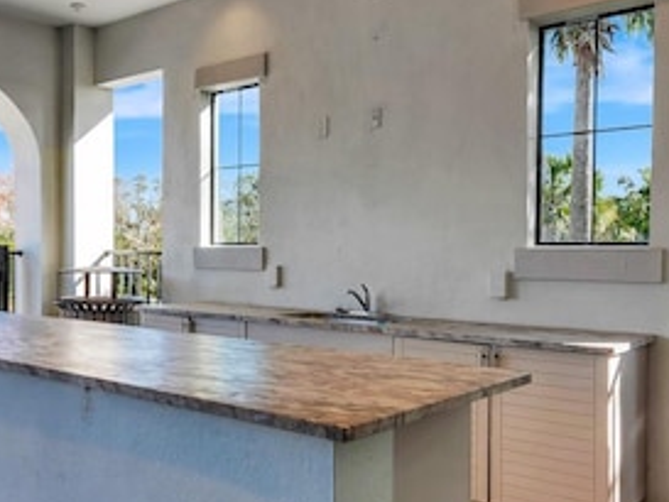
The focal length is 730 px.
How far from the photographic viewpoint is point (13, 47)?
5196 mm

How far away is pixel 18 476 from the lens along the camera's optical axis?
1.87 meters

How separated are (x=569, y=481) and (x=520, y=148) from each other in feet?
5.00

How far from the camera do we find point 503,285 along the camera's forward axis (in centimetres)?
367

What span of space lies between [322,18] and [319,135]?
679 mm

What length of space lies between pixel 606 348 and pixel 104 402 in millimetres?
2013

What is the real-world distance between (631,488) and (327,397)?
2.25m

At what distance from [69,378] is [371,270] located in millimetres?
2648

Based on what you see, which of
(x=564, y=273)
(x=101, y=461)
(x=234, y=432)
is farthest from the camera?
(x=564, y=273)

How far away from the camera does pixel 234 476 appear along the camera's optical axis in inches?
55.0

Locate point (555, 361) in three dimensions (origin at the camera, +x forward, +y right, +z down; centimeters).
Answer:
(306, 84, 44)

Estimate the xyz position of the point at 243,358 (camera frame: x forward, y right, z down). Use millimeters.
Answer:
(1917, -246, 286)

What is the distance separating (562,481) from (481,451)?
0.34m

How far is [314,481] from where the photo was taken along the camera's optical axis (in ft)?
4.16

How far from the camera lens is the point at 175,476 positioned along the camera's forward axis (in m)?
1.50

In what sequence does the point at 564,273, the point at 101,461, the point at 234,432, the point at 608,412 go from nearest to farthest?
the point at 234,432 → the point at 101,461 → the point at 608,412 → the point at 564,273

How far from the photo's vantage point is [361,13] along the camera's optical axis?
4.18 meters

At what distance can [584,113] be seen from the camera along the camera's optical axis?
11.9ft

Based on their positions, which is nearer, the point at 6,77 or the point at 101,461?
the point at 101,461

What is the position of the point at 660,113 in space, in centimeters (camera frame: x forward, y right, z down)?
(337, 133, -57)

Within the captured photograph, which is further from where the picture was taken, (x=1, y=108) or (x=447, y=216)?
(x=1, y=108)

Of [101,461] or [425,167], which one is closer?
[101,461]

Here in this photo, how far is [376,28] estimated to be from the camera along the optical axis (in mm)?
4115
